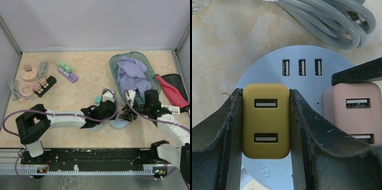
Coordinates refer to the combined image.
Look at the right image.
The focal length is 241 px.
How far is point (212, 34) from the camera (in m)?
0.20
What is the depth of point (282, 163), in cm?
17.1
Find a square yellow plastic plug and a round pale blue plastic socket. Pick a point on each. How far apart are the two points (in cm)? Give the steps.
Square yellow plastic plug: pixel (265, 121), depth ≈ 12.7 cm
Round pale blue plastic socket: pixel (335, 61), depth ≈ 17.9 cm
Difference in the image plane ≈ 6.1 cm
Depth difference = 17.9 − 12.7 = 5.2 cm
Distance = √(difference in the image plane² + depth difference²) = √(6.1² + 5.2²) = 8.0 cm
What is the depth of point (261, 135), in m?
0.13
